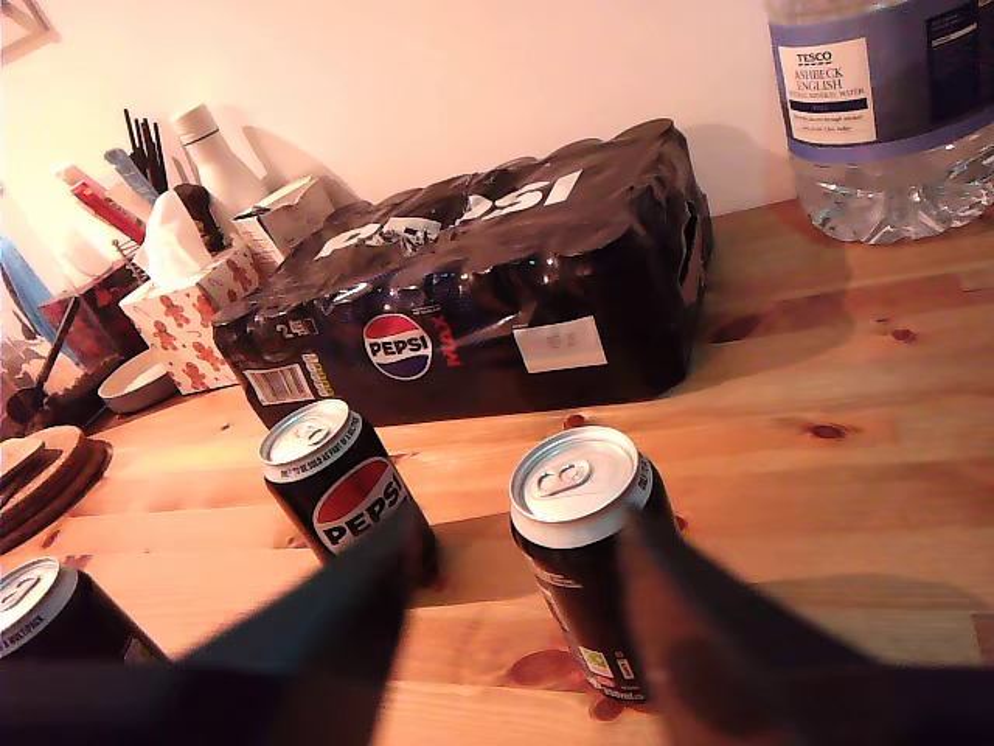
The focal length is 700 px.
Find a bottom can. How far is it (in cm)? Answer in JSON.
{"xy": [578, 482], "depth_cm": 27.1}
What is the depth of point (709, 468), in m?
0.414
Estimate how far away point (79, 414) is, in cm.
83.9
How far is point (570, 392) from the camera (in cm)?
50.5
